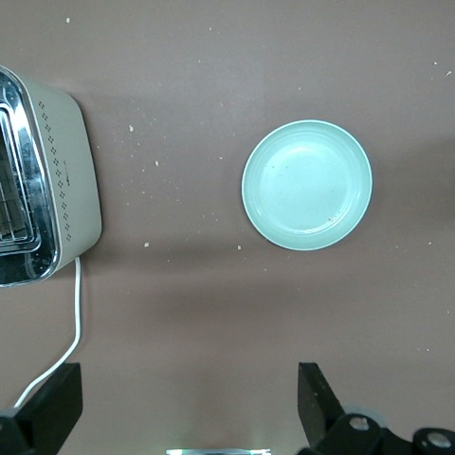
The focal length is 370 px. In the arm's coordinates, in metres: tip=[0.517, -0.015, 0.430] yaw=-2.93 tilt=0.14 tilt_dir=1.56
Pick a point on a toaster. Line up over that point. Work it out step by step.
Toaster: at (18, 128)
Spot straight below the gripper: (216, 209)
Error right in the image ≈ -0.205 m
Error up in the image ≈ 0.122 m
Image right, in the arm's axes = (cos(yaw), sin(yaw)) = (cos(-2.93), sin(-2.93)) = (-0.978, -0.210)
Image up, in the arm's axes = (-sin(yaw), cos(yaw)) = (0.210, -0.978)
Move = error right × image right + error up × image up = -0.205 × (-0.978, -0.210) + 0.122 × (0.210, -0.978) = (0.226, -0.076) m
New position = tip + move = (0.517, -0.015) + (0.226, -0.076) = (0.743, -0.091) m
Length of the move = √(0.226² + (-0.076)²) = 0.238 m
Lined up before moving (within 0.02 m)? 0.238 ≥ 0.02, so no
